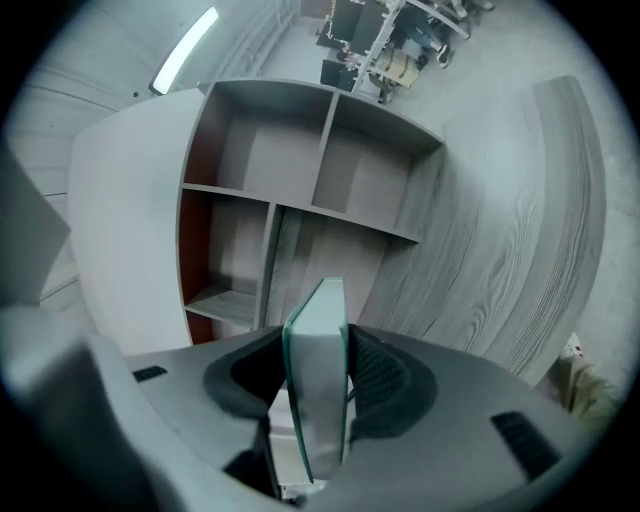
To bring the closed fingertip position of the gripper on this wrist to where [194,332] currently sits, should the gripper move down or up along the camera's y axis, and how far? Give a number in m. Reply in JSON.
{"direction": "down", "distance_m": 0.211}

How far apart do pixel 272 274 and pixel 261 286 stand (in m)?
0.114

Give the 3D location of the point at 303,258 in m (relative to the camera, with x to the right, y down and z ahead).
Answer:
(-0.048, 0.013, 0.443)

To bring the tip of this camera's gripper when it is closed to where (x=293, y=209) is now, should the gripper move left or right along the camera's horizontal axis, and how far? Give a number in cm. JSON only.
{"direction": "left", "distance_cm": 6.5}

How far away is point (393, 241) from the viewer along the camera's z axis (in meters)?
0.435

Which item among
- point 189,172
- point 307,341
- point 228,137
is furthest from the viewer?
point 228,137

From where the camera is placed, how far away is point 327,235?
17.01 inches

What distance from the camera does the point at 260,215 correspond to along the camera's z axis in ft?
1.303

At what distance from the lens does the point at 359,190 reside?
0.417 meters

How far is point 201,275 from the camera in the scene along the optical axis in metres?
0.400

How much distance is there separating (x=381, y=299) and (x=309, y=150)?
1.533 feet

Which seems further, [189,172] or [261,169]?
[261,169]

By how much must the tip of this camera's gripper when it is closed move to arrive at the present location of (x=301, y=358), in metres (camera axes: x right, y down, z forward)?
(-0.003, 0.004, -0.034)

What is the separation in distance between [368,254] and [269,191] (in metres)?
0.346

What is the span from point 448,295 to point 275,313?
0.487m

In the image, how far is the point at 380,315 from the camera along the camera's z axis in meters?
0.401

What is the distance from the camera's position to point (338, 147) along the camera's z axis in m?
0.370

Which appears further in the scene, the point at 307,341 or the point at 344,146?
the point at 344,146

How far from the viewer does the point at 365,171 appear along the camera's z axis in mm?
398

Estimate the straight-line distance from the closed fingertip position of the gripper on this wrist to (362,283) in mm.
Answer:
407

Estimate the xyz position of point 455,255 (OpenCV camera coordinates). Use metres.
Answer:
(0.266, 0.002, 0.237)

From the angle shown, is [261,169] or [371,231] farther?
[371,231]

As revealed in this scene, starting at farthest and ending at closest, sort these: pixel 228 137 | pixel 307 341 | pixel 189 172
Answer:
pixel 228 137 > pixel 189 172 > pixel 307 341

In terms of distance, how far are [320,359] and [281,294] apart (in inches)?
16.56

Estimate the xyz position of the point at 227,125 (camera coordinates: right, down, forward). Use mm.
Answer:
(-260, -364, 308)

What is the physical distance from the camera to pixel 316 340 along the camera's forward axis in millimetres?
73

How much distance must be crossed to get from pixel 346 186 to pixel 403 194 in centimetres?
19.3
